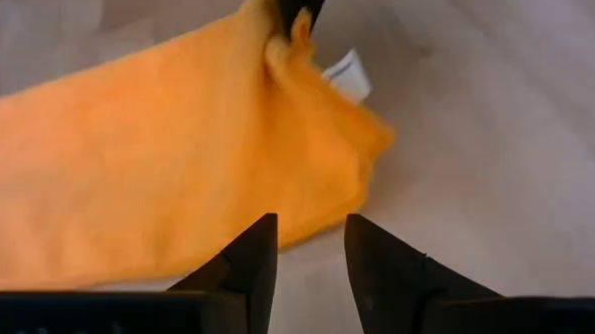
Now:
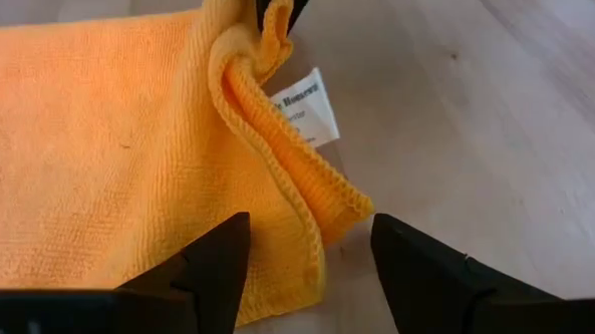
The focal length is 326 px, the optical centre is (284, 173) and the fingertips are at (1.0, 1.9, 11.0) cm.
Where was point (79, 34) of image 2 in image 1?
[127, 65]
